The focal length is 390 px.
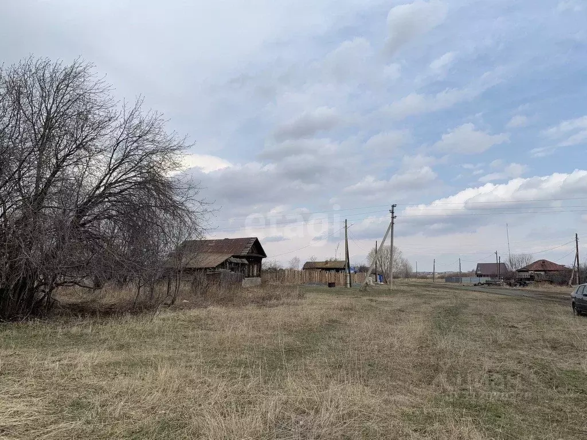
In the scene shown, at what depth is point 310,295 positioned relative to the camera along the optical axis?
85.0 feet

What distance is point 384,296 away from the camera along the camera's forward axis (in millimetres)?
28125

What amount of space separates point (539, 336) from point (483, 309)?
8209 mm

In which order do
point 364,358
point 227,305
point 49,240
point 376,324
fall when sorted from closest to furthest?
point 364,358
point 49,240
point 376,324
point 227,305

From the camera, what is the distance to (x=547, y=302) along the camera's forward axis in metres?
24.8

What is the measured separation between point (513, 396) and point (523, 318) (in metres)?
11.2

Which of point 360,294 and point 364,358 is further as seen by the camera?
point 360,294

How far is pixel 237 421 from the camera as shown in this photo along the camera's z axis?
4.18m

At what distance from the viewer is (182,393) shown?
208 inches

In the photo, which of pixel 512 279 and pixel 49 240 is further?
pixel 512 279

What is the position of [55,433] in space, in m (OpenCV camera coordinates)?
(-2.42, 2.18, 3.94)

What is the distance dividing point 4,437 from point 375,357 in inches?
244

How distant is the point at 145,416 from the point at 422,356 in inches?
223

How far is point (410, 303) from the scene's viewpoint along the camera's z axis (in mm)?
21797

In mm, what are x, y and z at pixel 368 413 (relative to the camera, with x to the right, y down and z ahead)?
(907, 2335, 4656)

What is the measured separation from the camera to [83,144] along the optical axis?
40.8ft

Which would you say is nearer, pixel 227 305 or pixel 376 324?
pixel 376 324

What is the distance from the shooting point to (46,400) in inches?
191

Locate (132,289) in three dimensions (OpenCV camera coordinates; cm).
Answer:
(-846, 362, 2030)

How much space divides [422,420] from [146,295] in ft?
49.9

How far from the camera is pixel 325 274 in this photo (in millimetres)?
50531

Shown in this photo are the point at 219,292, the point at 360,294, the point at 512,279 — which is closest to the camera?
the point at 219,292

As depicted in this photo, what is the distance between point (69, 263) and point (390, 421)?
1008 cm
